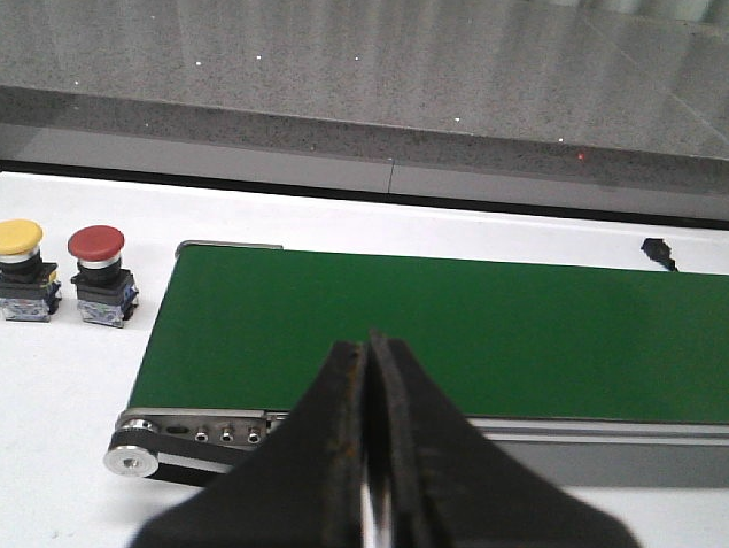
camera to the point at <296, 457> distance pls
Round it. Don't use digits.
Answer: Seven centimetres.
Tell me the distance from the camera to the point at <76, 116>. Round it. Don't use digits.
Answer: Fifty-seven centimetres.
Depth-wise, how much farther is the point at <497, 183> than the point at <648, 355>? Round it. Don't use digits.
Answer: Twenty-three centimetres.
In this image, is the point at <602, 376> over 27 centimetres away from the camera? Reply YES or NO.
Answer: YES.
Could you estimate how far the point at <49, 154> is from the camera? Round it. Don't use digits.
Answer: Sixty centimetres.
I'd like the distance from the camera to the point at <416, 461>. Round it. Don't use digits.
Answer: Seven centimetres.
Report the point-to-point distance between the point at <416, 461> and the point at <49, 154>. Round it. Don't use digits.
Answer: Sixty-four centimetres.
